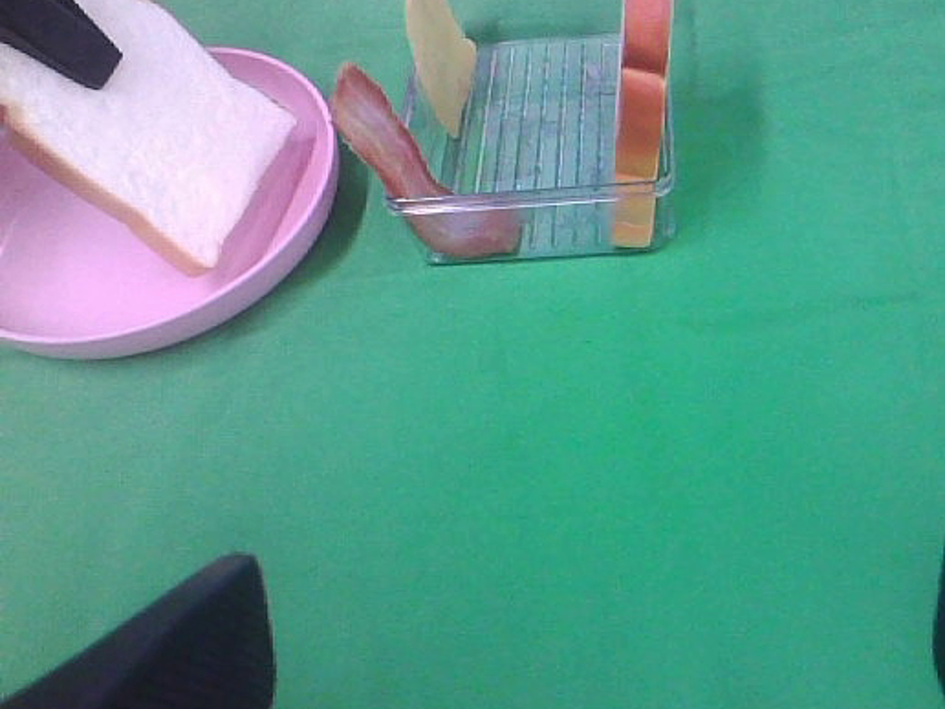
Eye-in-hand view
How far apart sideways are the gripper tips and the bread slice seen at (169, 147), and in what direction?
18.2cm left
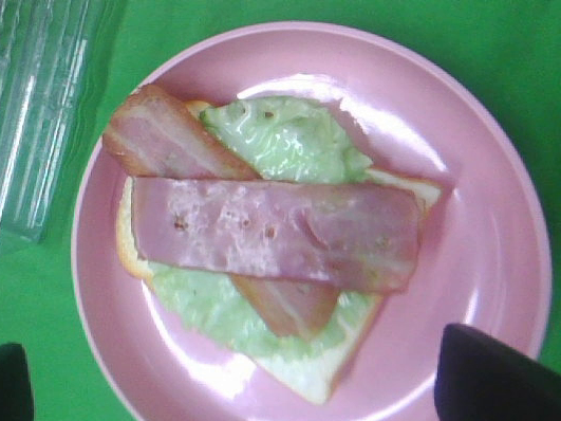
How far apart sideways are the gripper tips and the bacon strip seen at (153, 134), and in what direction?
2.8cm left
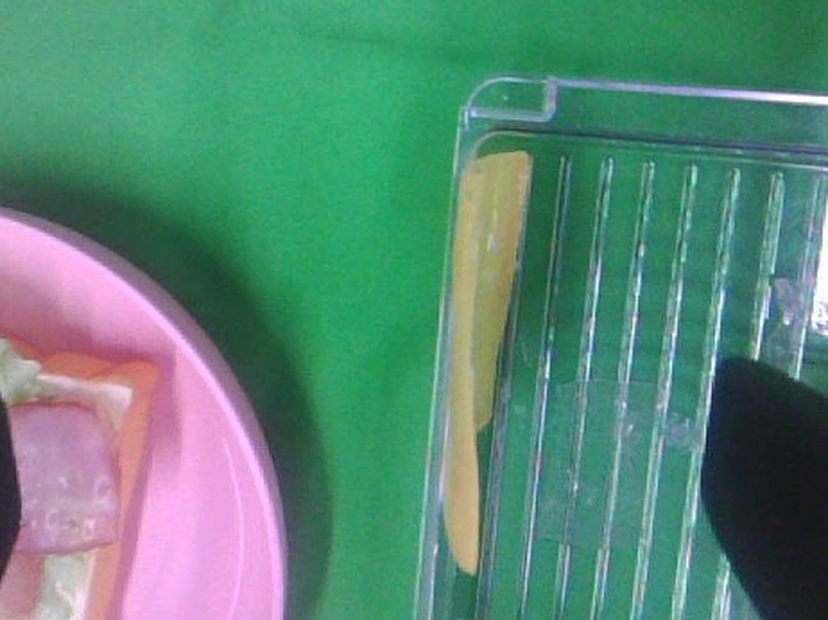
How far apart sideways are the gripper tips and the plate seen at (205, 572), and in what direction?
4.0cm left
